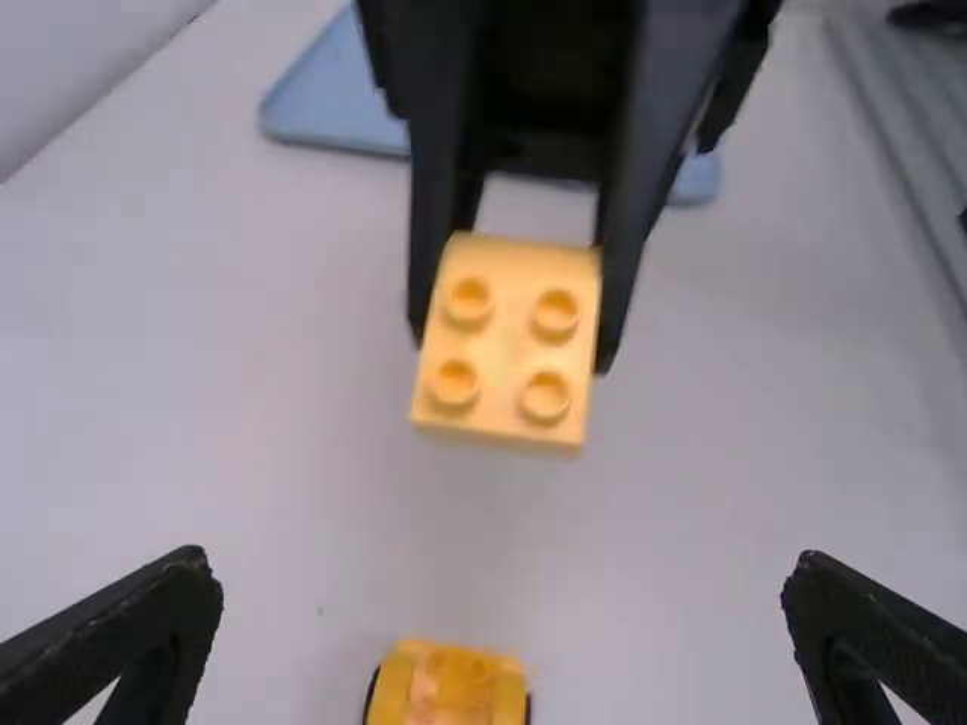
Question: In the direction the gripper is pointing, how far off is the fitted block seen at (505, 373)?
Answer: About 0.026 metres

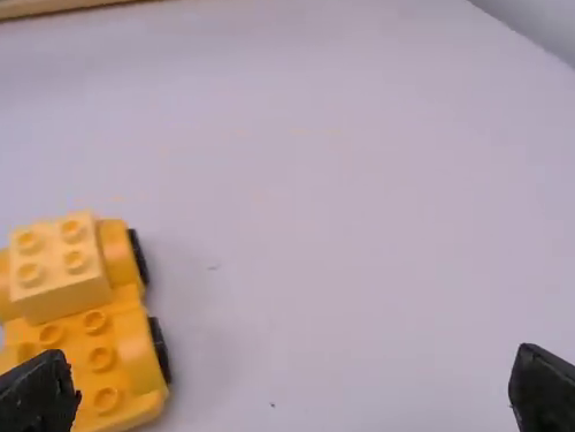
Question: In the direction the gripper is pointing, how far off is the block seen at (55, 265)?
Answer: About 0.071 metres

